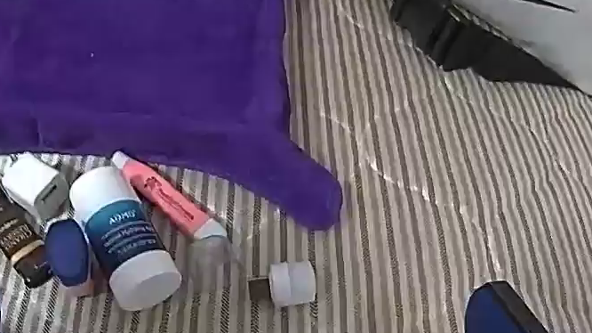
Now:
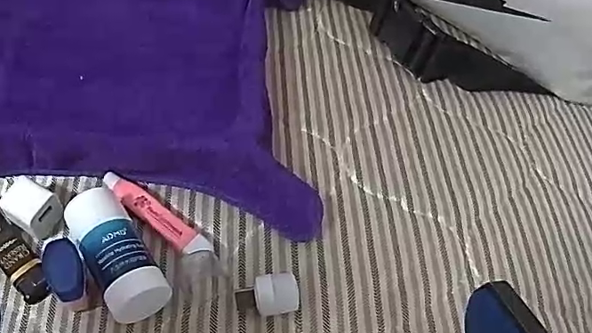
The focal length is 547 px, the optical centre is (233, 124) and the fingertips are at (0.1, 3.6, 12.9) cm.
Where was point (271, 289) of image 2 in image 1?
[287, 278]
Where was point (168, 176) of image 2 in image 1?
[180, 158]
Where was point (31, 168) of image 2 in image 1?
[36, 146]
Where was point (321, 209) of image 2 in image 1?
[340, 197]
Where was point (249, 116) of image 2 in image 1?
[265, 99]
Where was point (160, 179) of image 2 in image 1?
[172, 161]
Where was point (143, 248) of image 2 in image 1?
[152, 232]
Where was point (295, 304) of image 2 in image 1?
[311, 295]
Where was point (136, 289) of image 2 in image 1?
[144, 275]
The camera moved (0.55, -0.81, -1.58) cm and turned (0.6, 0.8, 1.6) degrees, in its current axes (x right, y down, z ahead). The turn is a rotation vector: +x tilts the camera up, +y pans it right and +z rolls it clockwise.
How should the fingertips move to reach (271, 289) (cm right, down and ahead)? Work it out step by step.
Same point in image 1: (287, 278)
Lens distortion: small
Corrected for the turn = (287, 278) rotated by (-0.6, -0.8, -1.6) degrees = (284, 283)
Shift in x = 284 - 271 = 13 px
Pixels from centre = 284 - 233 = 51 px
Depth = (focal length * move right - pixels from centre * move ahead) / shift = (547 * 0.55 - 51 * (-1.58)) / 13 = (300.85 - (-80.58)) / 13 = 381.43 / 13 = 29.3 cm
Right of the camera: about 2.1 cm
Down from the camera: about 9.1 cm
Offset = (right, down, depth) - fingertips = (2.1, 9.1, 29.3) - (0.1, 3.6, 12.9) = (2.0, 5.5, 16.4) cm
Would closing now pinch that exact spot? no
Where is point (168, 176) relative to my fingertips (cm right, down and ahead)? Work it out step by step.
Same point in image 1: (180, 158)
Lens distortion: small
Corrected for the turn = (180, 158) rotated by (-0.6, -0.8, -1.6) degrees = (173, 165)
Shift in y = 165 - 176 = -11 px
Pixels from centre = 165 - 124 = 41 px
Depth = (focal length * move down - pixels from centre * move ahead) / shift = (547 * (-0.81) - 41 * (-1.58)) / (-11) = (-443.07 - (-64.78)) / (-11) = -378.29 / (-11) = 34.4 cm
Right of the camera = (x - centre x) * depth / focal length = (168 - 233) * 34.4 / 547 = -4.1 cm
Down from the camera = (y - centre y) * depth / focal length = (176 - 124) * 34.4 / 547 = 3.3 cm
Offset = (right, down, depth) - fingertips = (-4.1, 3.3, 34.4) - (0.1, 3.6, 12.9) = (-4.2, -0.3, 21.5) cm
Would closing now pinch that exact spot? no
